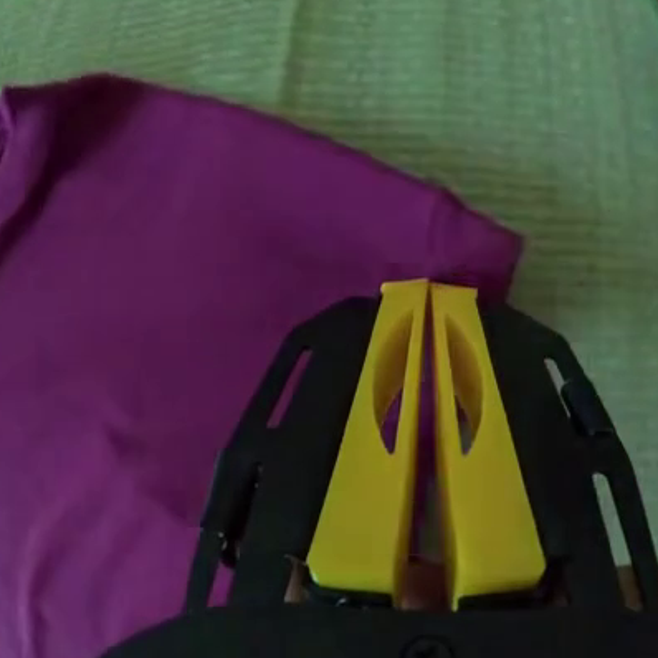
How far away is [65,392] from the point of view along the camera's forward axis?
0.955ft

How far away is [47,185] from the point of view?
0.295m

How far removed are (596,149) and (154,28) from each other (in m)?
0.330

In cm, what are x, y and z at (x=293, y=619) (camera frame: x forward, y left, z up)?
(5.3, 0.6, -3.6)

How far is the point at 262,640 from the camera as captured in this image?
0.167 ft

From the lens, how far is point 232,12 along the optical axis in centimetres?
29.1

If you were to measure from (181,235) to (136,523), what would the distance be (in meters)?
0.180

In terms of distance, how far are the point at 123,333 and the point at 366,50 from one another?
0.236m

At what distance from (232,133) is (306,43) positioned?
0.272ft

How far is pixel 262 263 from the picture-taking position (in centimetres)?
26.5

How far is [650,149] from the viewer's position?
235 mm

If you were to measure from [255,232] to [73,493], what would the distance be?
0.212 meters

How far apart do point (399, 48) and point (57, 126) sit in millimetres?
241

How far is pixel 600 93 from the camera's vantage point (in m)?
0.241

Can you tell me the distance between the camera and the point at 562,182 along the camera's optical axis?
0.247 meters

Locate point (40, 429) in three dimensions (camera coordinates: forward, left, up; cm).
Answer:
(29.4, 20.2, -6.9)

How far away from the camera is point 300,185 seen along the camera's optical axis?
0.255m

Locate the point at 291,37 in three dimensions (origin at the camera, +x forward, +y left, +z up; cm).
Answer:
(28.1, 3.3, 19.5)
